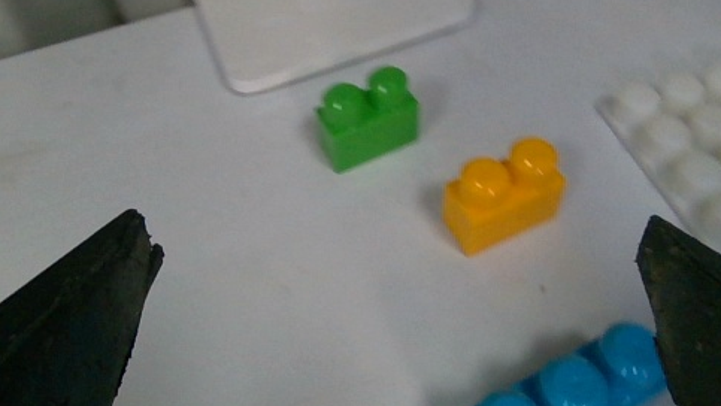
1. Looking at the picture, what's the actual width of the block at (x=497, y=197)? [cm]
About 7.5 cm.
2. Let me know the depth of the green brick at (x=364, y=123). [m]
About 0.405 m.
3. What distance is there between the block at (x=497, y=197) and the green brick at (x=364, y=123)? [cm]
About 10.6 cm.
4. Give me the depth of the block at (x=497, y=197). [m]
About 0.342 m.
